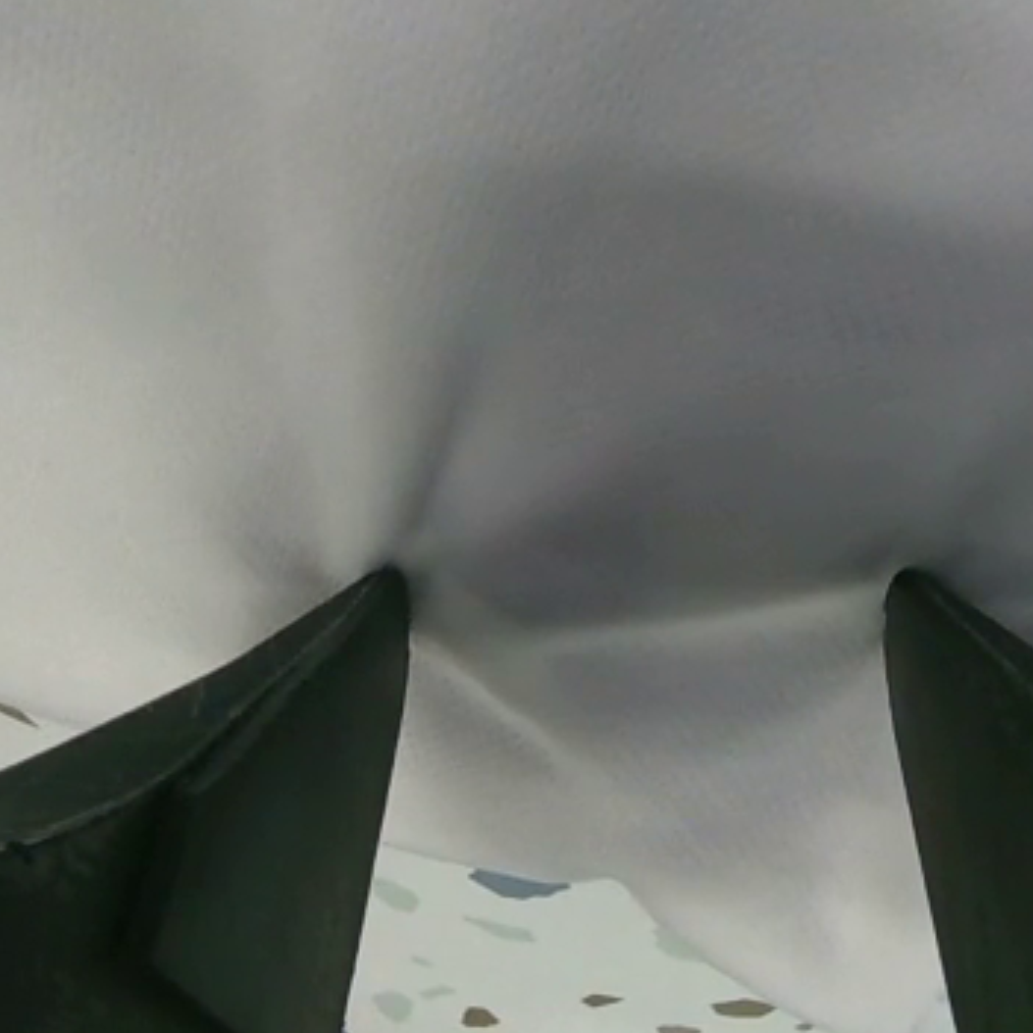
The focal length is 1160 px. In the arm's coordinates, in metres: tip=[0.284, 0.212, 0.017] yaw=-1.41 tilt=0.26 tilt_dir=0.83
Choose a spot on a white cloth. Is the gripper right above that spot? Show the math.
White cloth: pixel (631, 119)
Spot straight below the gripper: (642, 598)
Error right in the picture ≈ -0.001 m
Error up in the picture ≈ 0.063 m
Picture right, in the arm's axes = (cos(yaw), sin(yaw)) = (cos(-1.41), sin(-1.41)) = (0.160, -0.987)
Picture up, in the arm's axes = (-sin(yaw), cos(yaw)) = (0.987, 0.160)
Move = error right × picture right + error up × picture up = -0.001 × (0.160, -0.987) + 0.063 × (0.987, 0.160) = (0.062, 0.011) m
Target = tip + move = (0.284, 0.212) + (0.062, 0.011) = (0.346, 0.223) m
Length of the move = √(0.062² + 0.011²) = 0.063 m
Lined up (within 0.02 m)? 0.063 ≥ 0.02, so no
